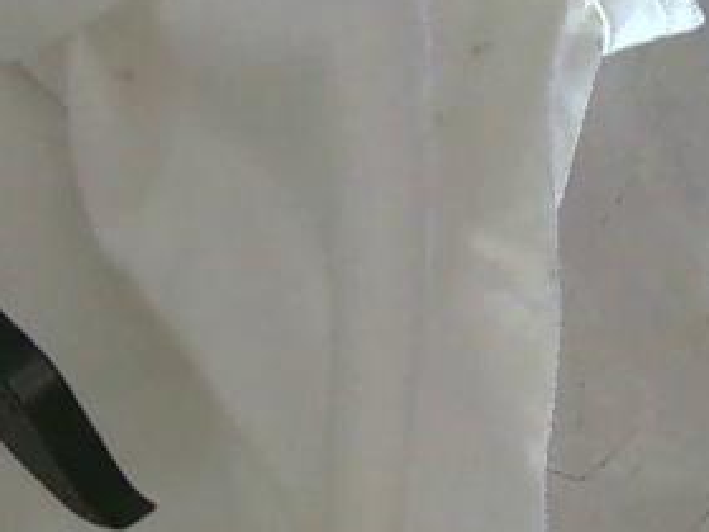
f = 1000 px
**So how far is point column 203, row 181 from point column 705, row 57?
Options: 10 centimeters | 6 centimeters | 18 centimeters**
18 centimeters

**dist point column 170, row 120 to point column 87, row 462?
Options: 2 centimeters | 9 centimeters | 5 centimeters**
5 centimeters

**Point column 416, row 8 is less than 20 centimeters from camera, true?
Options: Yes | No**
Yes

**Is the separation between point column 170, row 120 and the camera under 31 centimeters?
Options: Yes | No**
Yes

